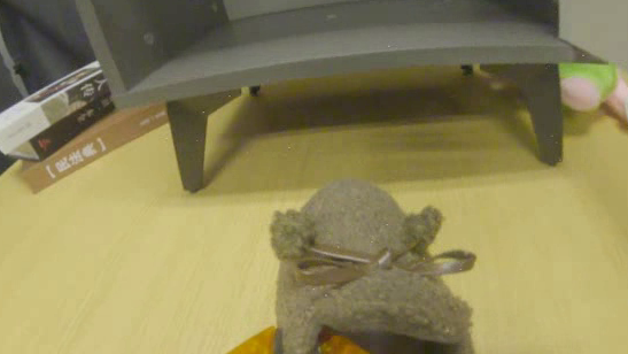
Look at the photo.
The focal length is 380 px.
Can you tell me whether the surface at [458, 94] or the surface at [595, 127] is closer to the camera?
Of the surface at [595, 127] and the surface at [458, 94], the one nearer the lens is the surface at [595, 127].
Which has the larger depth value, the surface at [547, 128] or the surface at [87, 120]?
As for the surface at [547, 128] and the surface at [87, 120], the farther away is the surface at [87, 120].
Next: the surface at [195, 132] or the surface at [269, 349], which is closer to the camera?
Between the surface at [195, 132] and the surface at [269, 349], the one closer to the camera is the surface at [269, 349].
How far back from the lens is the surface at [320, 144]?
The depth of the surface at [320, 144] is 15.6 inches.
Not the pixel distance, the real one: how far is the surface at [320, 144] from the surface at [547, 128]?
Straight-line distance, the surface at [320, 144] to the surface at [547, 128]: 8.9 inches.
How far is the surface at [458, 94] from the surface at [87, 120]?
The Euclidean distance from the surface at [458, 94] to the surface at [87, 120] measures 20.2 inches.
